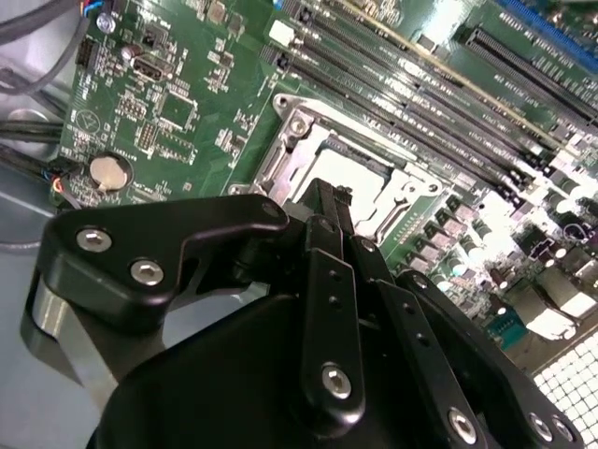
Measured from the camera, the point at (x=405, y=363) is seventy-six millimetres away.
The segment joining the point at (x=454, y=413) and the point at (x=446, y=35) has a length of one hundred sixty-one millimetres.
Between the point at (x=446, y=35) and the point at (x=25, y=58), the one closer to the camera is the point at (x=446, y=35).
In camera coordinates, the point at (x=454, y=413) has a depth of sixty-seven millimetres.
